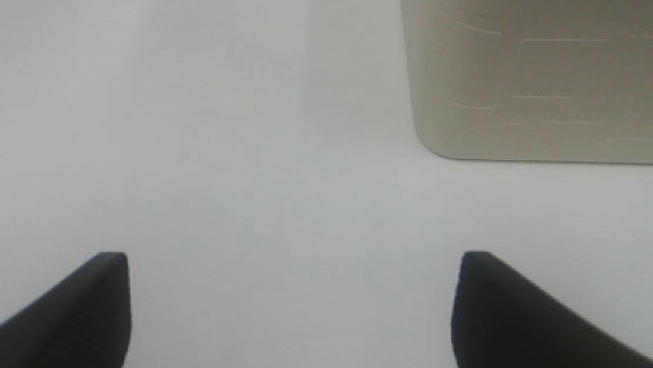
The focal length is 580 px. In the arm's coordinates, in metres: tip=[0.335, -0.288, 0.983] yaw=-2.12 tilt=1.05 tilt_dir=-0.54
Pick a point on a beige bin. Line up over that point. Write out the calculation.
Beige bin: pixel (535, 36)
Going straight down, the gripper lands: below the image
Gap right in the image ≈ 0.144 m
Gap up in the image ≈ 0.208 m
Image right, in the arm's axes = (cos(yaw), sin(yaw)) = (cos(-2.12), sin(-2.12)) = (-0.522, -0.853)
Image up, in the arm's axes = (-sin(yaw), cos(yaw)) = (0.853, -0.522)
Move = gap right × image right + gap up × image up = 0.144 × (-0.522, -0.853) + 0.208 × (0.853, -0.522) = (0.102, -0.231) m
New position = tip + move = (0.335, -0.288) + (0.102, -0.231) = (0.437, -0.519) m
Distance to move = √(0.102² + (-0.231)²) = 0.253 m
Lined up before moving (within 0.02 m)? 0.253 ≥ 0.02, so no
